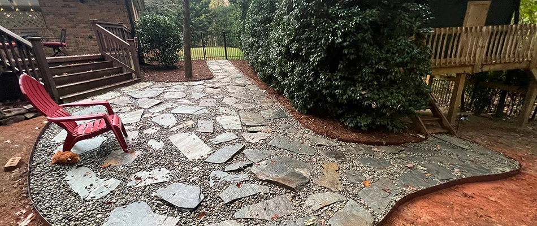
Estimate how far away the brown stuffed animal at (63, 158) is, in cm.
253.1
